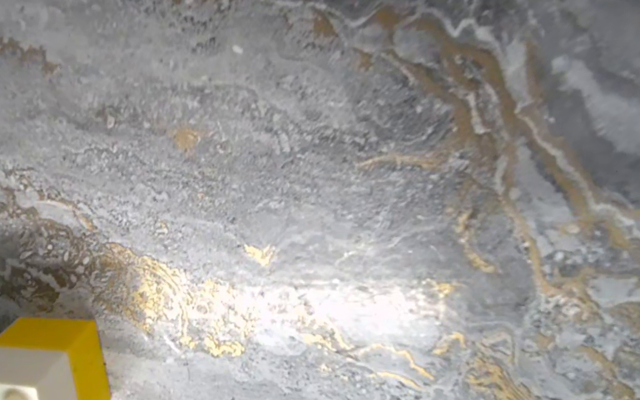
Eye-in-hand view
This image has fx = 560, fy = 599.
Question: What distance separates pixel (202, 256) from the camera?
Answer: 17.1 centimetres

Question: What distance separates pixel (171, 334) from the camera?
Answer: 18.1 centimetres

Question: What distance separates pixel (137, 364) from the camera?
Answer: 18.6 centimetres

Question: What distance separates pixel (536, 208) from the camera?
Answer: 15.6 centimetres

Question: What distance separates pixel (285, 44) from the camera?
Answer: 15.1 centimetres

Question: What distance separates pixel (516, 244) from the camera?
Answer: 15.9 centimetres

